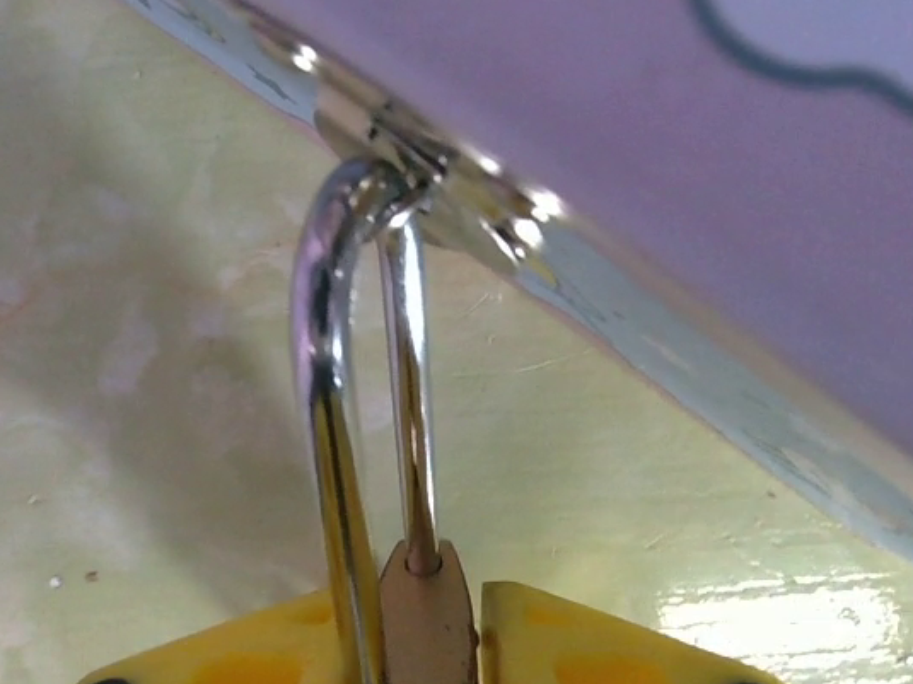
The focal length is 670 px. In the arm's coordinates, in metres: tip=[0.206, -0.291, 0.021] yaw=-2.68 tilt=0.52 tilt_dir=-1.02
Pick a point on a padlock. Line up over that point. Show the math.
Padlock: at (422, 659)
Where the gripper would land: (427, 574)
Offset right in the picture ≈ 0.001 m
Offset up in the picture ≈ -0.003 m
Picture right, in the arm's axes = (cos(yaw), sin(yaw)) = (cos(-2.68), sin(-2.68)) = (-0.895, -0.445)
Picture up, in the arm's axes = (-sin(yaw), cos(yaw)) = (0.445, -0.895)
Move = offset right × picture right + offset up × picture up = 0.001 × (-0.895, -0.445) + (-0.003) × (0.445, -0.895) = (-0.002, 0.002) m
Target = tip + move = (0.206, -0.291) + (-0.002, 0.002) = (0.204, -0.289) m
Distance to move = √((-0.002)² + 0.002²) = 0.003 m
Lined up before the move (within 0.02 m)? 0.003 < 0.02, so yes
